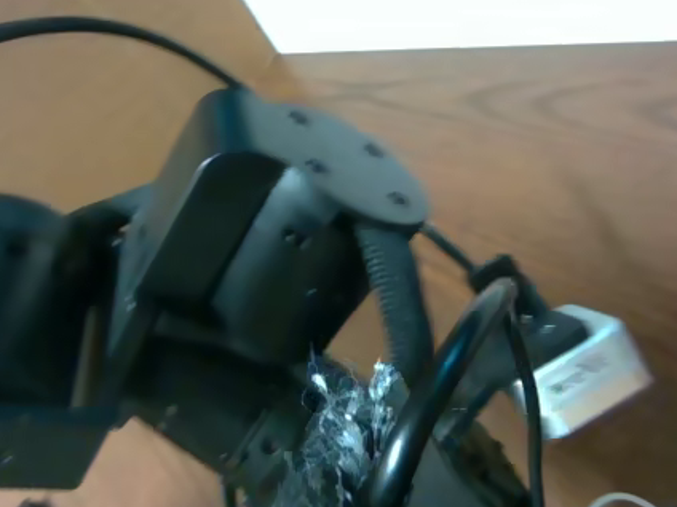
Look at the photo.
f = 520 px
Operator: Please compute the straight-line distance between pixel (435, 133) and pixel (195, 94).
(a) 290 mm (b) 499 mm
Robot: b
Operator: Need depth of pixel (112, 193) from the camera.
(a) 866 mm (b) 1789 mm
Robot: a
Operator: I'd like the distance from the camera to pixel (407, 249).
(a) 133 mm (b) 251 mm
Robot: a
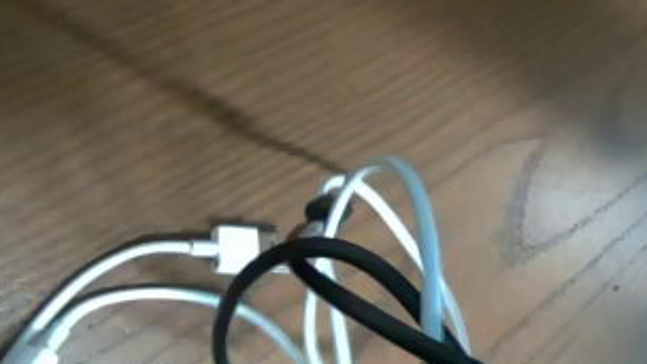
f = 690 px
Operator: Please compute the straight-line distance between pixel (428, 43) and pixel (88, 73).
(a) 254 mm (b) 73 mm (c) 136 mm
Robot: c
Operator: Need depth of pixel (94, 277) from the camera.
(a) 115 mm (b) 194 mm
Robot: b
Operator: I'd like the distance from the camera to pixel (362, 211).
(a) 156 mm (b) 253 mm
Robot: b
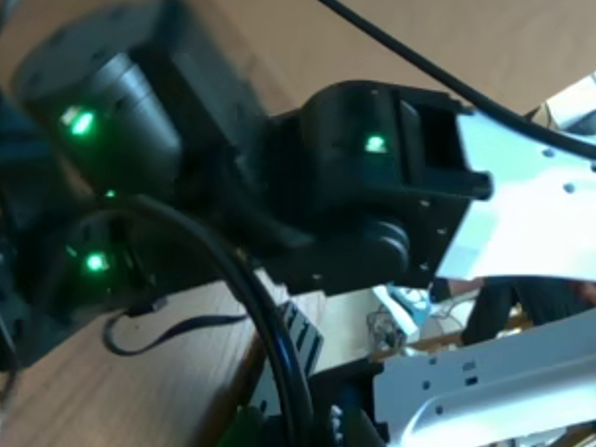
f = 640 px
Operator: Please compute the straight-line distance between pixel (524, 89) and pixel (418, 187).
(a) 1189 mm (b) 713 mm (c) 1984 mm
Robot: b
Operator: Need depth of pixel (534, 26) from the camera.
(a) 579 mm (b) 822 mm
Robot: b
Operator: I'd like the distance from the camera to pixel (8, 73).
(a) 252 mm (b) 1135 mm (c) 119 mm (d) 535 mm
Robot: d
